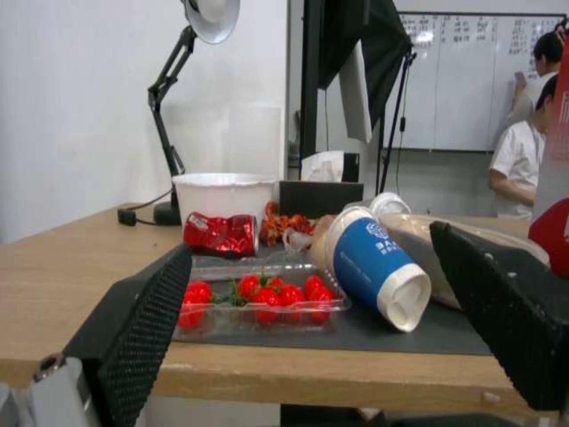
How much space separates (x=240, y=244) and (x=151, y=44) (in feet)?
2.036

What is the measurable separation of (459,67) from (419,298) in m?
2.754

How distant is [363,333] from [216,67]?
0.728 meters

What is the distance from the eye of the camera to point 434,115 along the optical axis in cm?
253.7

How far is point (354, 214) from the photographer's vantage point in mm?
362

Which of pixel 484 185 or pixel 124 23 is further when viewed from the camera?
pixel 484 185

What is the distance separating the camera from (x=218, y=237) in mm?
481

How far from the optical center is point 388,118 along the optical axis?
257.0 centimetres

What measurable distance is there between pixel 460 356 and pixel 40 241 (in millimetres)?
678

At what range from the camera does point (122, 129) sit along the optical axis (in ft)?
2.803

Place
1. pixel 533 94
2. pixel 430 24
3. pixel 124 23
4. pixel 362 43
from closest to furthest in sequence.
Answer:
pixel 124 23
pixel 362 43
pixel 533 94
pixel 430 24

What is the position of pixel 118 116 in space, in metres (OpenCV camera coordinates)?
(-0.504, -0.227, 0.849)

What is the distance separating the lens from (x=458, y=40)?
8.002ft

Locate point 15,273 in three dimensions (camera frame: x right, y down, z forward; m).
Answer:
(-0.384, 0.059, 0.399)

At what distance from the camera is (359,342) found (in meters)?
0.285

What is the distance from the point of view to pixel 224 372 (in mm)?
243

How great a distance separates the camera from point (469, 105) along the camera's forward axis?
99.01 inches

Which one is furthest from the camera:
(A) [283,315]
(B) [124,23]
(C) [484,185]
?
(C) [484,185]

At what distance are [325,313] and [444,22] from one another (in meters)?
2.818

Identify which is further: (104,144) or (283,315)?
(104,144)

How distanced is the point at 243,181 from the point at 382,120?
2.084 m

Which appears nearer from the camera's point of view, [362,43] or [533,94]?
[362,43]

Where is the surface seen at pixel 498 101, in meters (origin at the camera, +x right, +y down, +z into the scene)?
(1.846, -0.762, 2.505)
